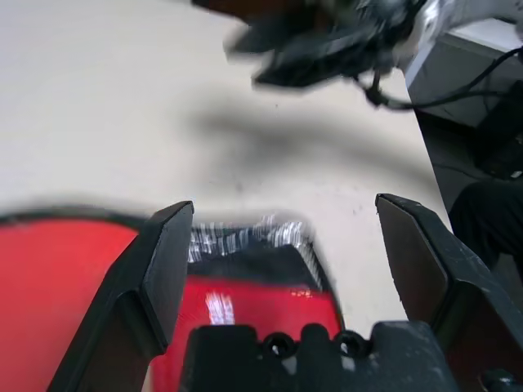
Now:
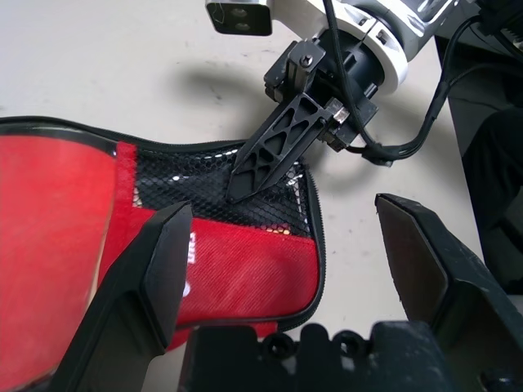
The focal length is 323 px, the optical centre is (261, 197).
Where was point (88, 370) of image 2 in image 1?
on the gripper
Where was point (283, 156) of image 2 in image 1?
moved
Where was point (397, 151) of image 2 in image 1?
moved
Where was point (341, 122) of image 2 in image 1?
moved
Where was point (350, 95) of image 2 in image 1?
moved
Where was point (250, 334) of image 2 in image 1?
on the gripper
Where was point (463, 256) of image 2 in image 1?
on the gripper
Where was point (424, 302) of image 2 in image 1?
on the gripper
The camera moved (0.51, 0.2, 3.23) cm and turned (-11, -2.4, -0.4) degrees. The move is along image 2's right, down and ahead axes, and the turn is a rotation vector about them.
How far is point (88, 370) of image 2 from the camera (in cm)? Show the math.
Match in image 1: it moves with the camera, so can't triangulate
Estimated depth ≈ 6.2 cm
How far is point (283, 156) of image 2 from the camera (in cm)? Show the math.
Match in image 1: it moved, so can't triangulate
Estimated depth ≈ 19.8 cm
